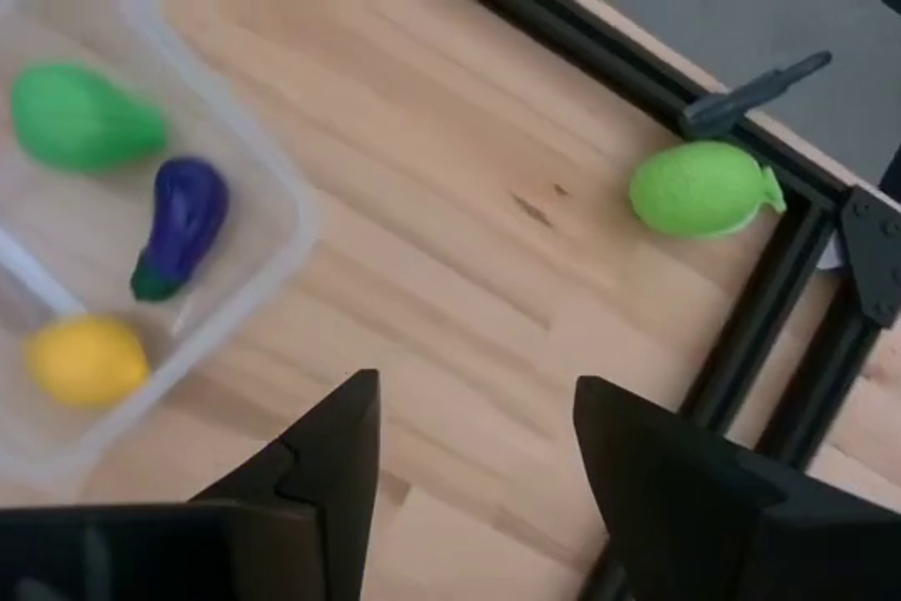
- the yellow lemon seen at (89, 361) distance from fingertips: 8 inches
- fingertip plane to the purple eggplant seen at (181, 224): 6 inches
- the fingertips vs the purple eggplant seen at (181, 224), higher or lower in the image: lower
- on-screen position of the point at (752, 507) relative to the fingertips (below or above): below
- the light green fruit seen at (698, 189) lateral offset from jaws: right by 5 inches
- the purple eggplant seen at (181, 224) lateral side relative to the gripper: left
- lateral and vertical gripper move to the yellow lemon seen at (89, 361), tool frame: left by 6 inches, down by 2 inches
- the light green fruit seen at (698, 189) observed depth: 11 inches
